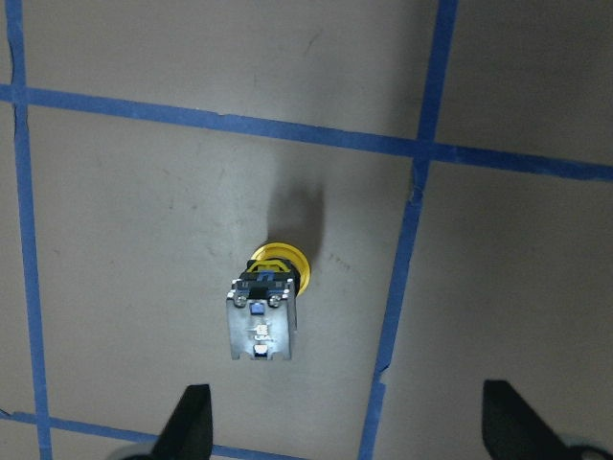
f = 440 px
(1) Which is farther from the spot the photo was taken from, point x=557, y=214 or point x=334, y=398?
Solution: point x=334, y=398
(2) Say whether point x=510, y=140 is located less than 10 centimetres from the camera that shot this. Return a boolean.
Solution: false
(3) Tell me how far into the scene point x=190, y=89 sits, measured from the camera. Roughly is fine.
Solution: about 26 centimetres
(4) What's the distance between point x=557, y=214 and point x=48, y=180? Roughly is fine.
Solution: about 31 centimetres
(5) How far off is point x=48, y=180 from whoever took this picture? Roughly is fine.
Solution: about 28 centimetres
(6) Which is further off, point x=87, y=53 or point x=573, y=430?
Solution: point x=573, y=430
